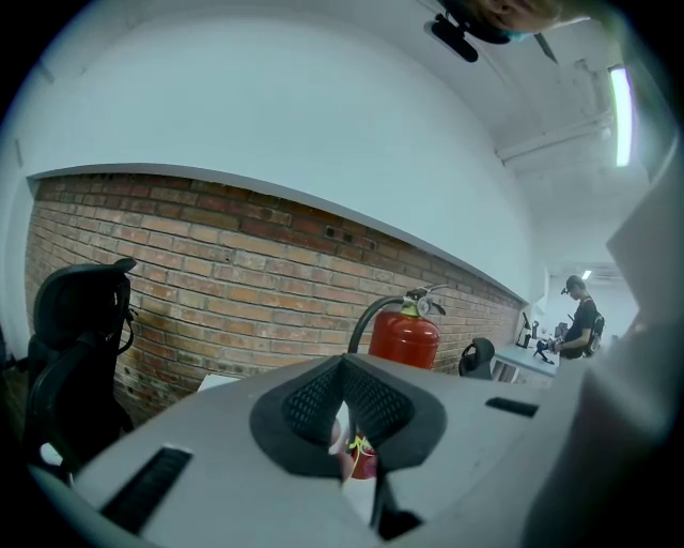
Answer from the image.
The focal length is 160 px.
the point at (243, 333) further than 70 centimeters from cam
no
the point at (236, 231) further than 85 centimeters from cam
no
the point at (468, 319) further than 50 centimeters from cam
yes
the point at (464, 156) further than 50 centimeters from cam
yes
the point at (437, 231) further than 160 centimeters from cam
no
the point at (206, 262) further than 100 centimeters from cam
no
